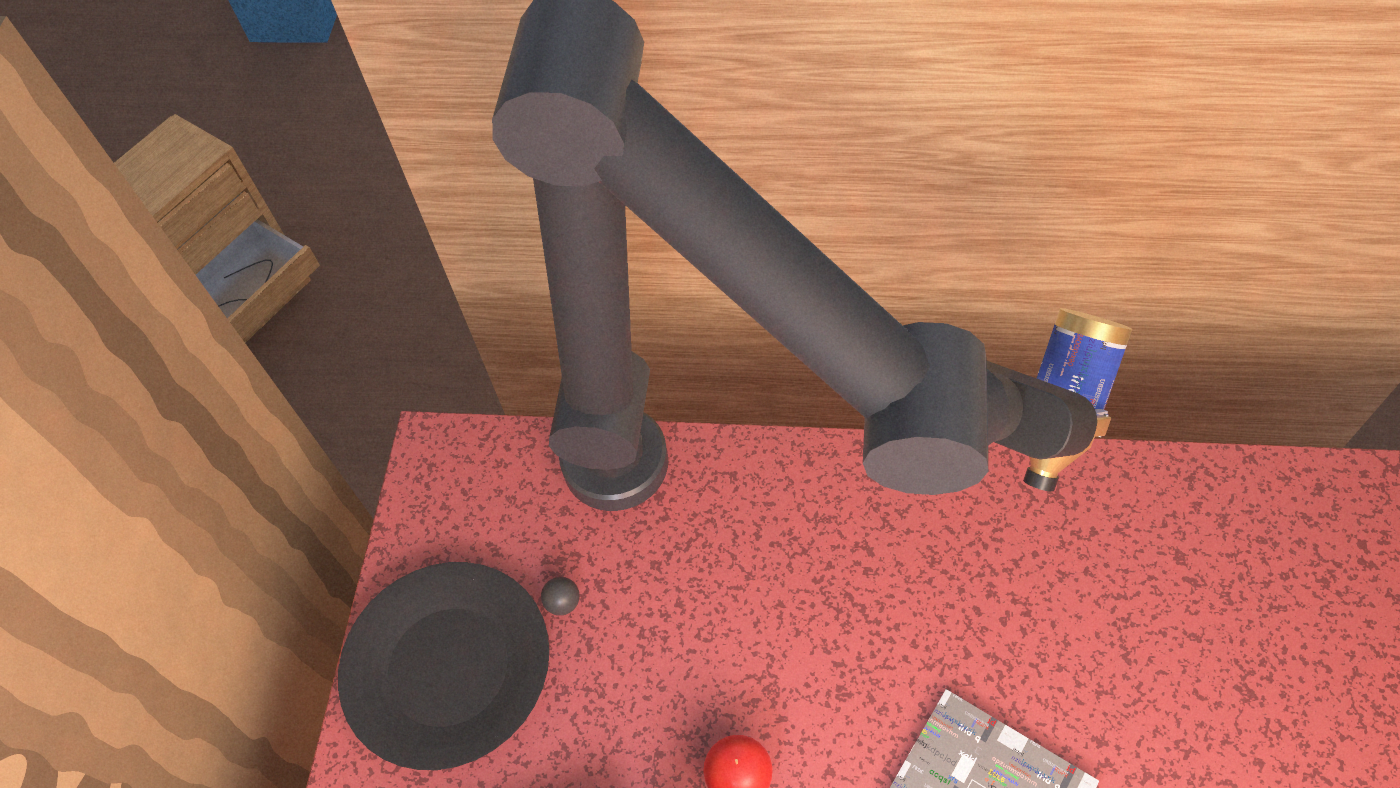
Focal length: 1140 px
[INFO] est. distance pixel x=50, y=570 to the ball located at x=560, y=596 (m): 0.454
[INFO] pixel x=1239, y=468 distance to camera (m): 1.221
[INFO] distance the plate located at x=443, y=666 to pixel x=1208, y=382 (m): 1.093
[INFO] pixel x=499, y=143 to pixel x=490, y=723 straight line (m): 0.609
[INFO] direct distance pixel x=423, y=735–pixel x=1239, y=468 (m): 0.895
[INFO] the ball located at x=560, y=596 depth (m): 1.155
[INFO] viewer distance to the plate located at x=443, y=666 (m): 1.160
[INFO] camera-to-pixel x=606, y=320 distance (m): 0.977
